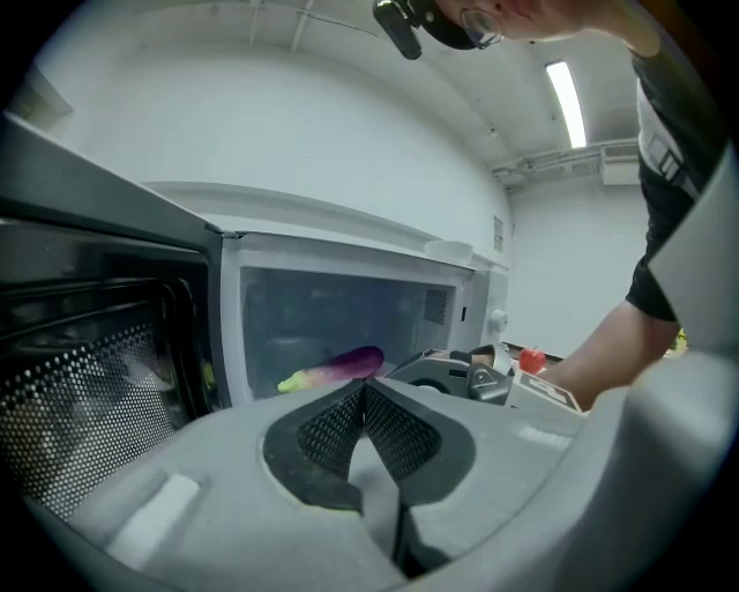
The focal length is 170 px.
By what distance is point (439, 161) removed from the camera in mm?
1572

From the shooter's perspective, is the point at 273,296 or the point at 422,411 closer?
the point at 422,411

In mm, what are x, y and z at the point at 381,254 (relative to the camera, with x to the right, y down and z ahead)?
(18, -43, 190)

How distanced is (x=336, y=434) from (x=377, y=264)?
0.158 m

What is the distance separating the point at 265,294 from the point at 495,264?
312.4 centimetres

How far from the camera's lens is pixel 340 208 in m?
1.192

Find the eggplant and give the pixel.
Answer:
(341, 365)

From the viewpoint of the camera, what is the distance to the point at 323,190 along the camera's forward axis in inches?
42.40

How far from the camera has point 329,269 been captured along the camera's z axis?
6.72 inches

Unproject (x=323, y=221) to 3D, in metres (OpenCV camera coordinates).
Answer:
(-0.307, -0.540, 1.234)

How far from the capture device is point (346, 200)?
116.2cm

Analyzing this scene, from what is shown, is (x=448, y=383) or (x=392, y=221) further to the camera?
(x=392, y=221)

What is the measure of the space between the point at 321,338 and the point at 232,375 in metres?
0.306

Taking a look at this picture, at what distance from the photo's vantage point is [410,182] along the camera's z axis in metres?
1.406

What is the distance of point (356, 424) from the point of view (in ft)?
0.293

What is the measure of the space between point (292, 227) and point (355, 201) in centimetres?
48.4

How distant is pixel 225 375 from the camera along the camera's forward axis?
12.5 cm

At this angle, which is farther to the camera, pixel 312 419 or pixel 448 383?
pixel 448 383
